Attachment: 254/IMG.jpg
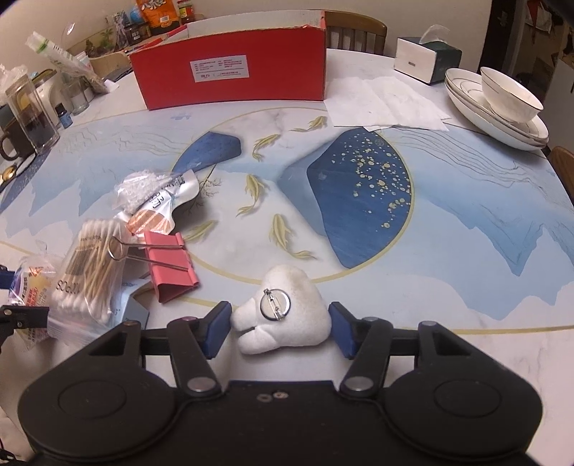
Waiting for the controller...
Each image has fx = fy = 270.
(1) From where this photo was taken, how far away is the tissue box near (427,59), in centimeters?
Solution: 33.6
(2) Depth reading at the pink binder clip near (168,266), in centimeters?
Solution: 17.5
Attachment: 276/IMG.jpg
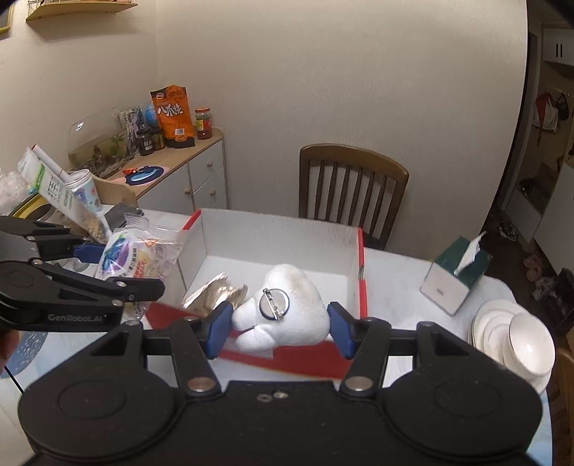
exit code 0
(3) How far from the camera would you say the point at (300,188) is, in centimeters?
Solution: 116.0
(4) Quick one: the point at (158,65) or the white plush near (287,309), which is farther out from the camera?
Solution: point at (158,65)
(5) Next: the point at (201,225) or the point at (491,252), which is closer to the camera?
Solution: point at (201,225)
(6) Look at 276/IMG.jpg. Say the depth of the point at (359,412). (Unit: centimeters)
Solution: 4.7
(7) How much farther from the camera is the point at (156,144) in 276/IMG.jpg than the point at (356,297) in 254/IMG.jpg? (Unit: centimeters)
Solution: 77.4
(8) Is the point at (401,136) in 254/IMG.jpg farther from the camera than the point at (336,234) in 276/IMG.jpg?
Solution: No.
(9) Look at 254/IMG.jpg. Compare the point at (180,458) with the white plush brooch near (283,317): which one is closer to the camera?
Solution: point at (180,458)
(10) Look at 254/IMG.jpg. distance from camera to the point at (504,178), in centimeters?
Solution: 23.7
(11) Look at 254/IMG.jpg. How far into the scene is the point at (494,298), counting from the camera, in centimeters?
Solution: 16.3
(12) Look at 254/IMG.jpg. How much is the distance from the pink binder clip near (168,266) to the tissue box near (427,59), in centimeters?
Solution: 50.6
